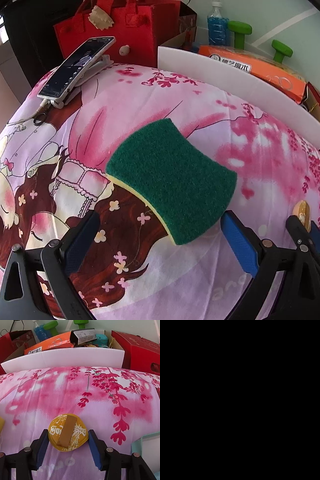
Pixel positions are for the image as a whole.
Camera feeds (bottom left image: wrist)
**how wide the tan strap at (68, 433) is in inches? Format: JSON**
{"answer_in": 0.5}

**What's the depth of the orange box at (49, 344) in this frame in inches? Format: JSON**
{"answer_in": 8.8}

